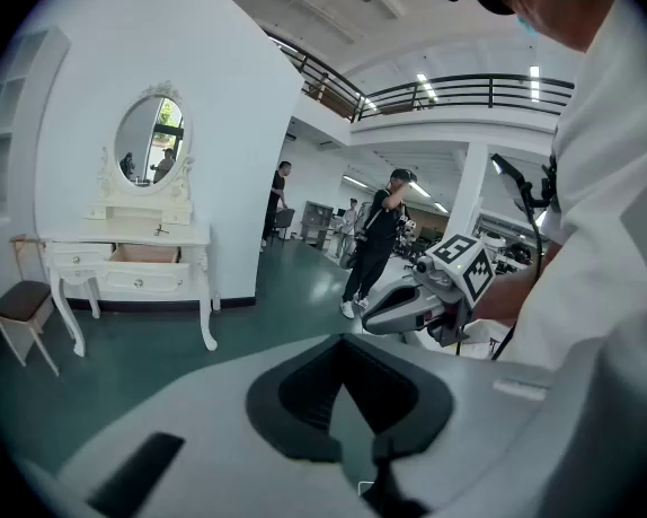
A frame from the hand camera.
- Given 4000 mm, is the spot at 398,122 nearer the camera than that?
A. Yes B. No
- A.
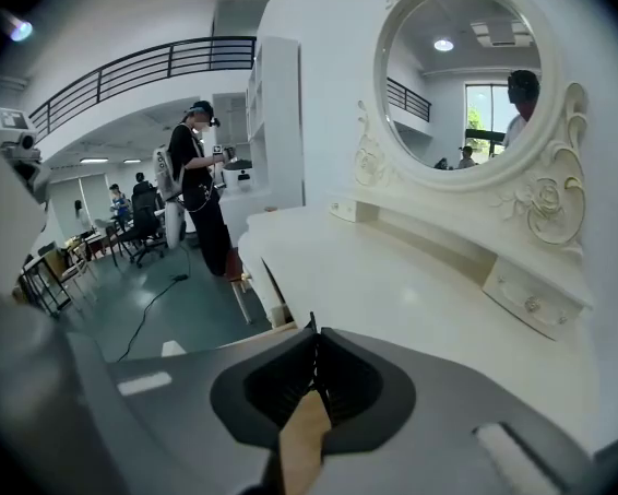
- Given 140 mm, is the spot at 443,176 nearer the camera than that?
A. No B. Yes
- A.
